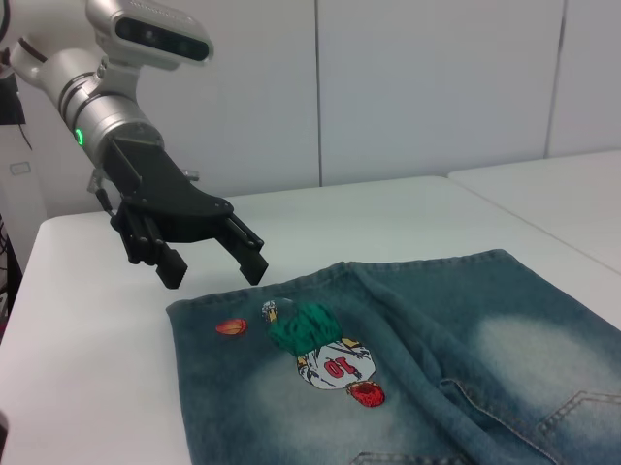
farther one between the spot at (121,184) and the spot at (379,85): The spot at (379,85)
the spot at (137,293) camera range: 59.2 centimeters
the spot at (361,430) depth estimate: 40.0 centimeters
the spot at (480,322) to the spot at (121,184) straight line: 32.3 centimeters
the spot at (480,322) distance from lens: 52.0 centimeters
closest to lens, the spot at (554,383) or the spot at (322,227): The spot at (554,383)
